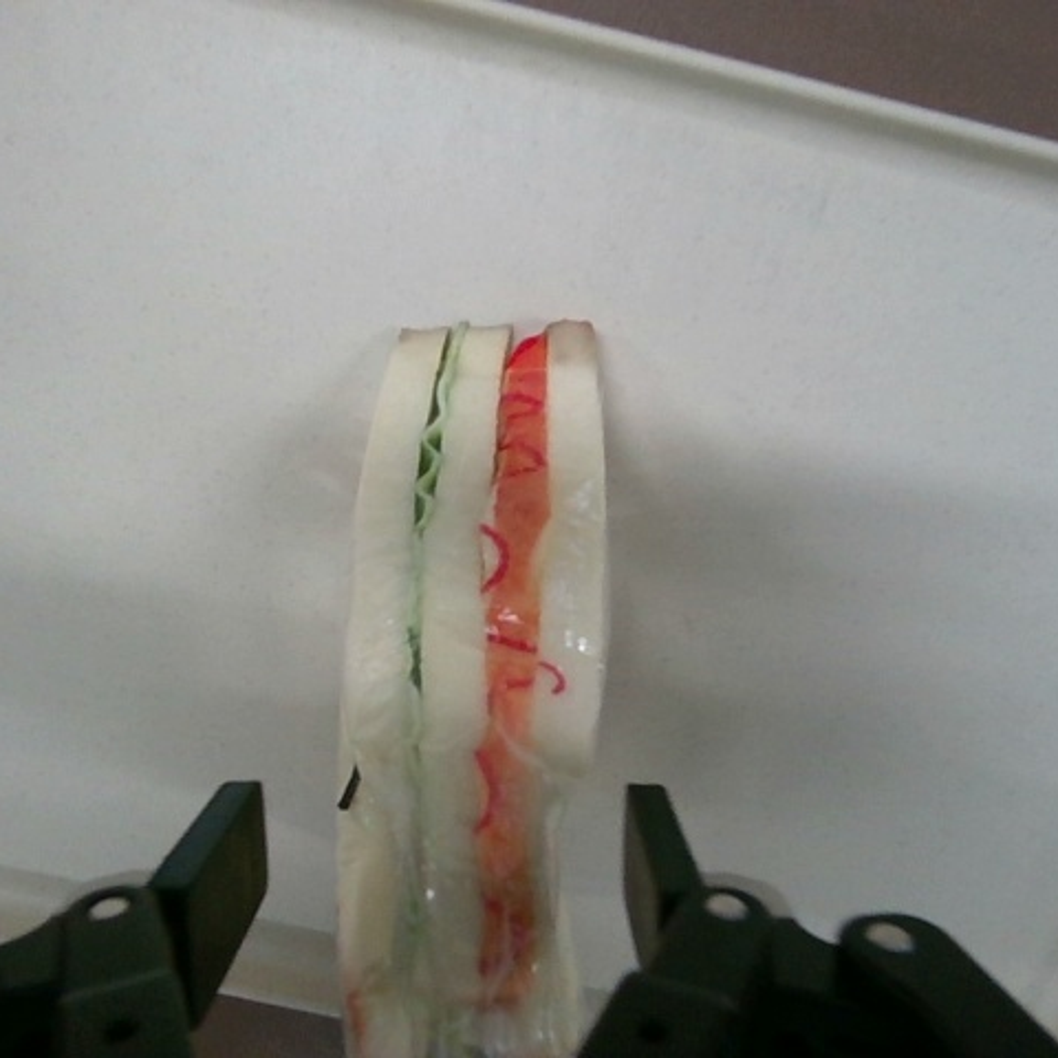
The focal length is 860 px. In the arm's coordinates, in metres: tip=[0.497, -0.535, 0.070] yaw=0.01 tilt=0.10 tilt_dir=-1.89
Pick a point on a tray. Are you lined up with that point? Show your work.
Tray: at (122, 243)
Where the gripper would land: (449, 814)
Error right in the picture ≈ -0.080 m
Error up in the picture ≈ 0.109 m
Picture right, in the arm's axes = (cos(yaw), sin(yaw)) = (cos(0.01), sin(0.01)) = (1.000, 0.010)
Picture up, in the arm's axes = (-sin(yaw), cos(yaw)) = (-0.010, 1.000)
Move = error right * picture right + error up * picture up = -0.080 * (1.000, 0.010) + 0.109 * (-0.010, 1.000) = (-0.081, 0.108) m
New position = tip + move = (0.497, -0.535) + (-0.081, 0.108) = (0.416, -0.427) m
Distance to move = sqrt((-0.081)^2 + 0.108^2) = 0.135 m
Lined up (within 0.02 m)? 0.135 >= 0.02, so no
